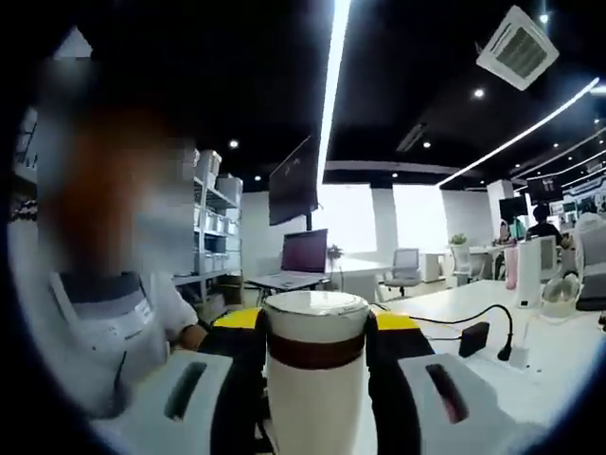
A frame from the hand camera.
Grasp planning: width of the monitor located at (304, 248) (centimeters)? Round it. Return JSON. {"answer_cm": 21}
